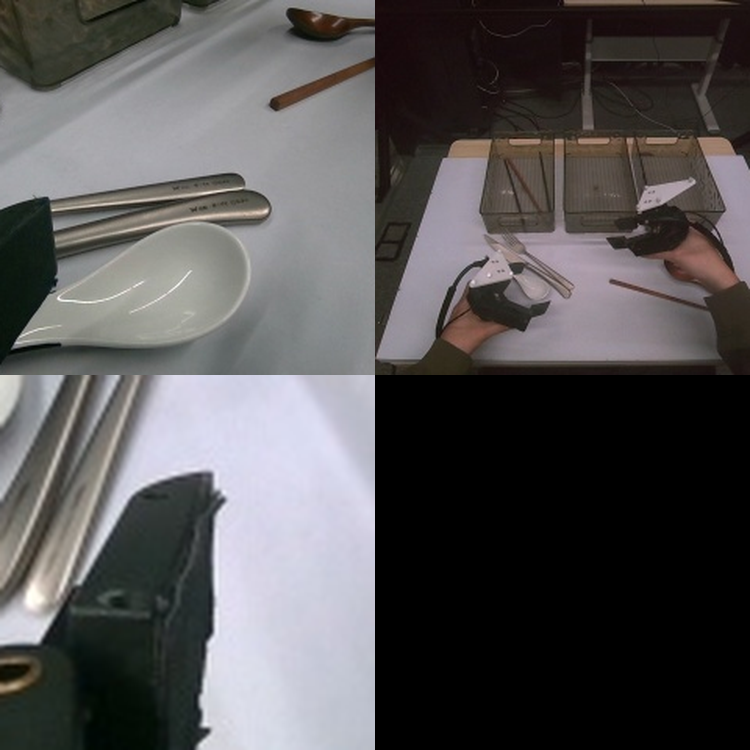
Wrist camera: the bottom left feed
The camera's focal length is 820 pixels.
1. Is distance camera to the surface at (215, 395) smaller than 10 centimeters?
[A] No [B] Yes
[A] No
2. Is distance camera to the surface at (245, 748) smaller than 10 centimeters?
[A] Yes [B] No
[B] No
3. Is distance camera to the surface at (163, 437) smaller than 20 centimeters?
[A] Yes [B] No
[B] No
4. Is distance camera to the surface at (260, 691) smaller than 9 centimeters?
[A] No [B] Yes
[A] No
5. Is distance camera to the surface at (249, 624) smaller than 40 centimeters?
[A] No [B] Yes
[B] Yes
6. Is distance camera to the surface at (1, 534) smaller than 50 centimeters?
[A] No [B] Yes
[B] Yes
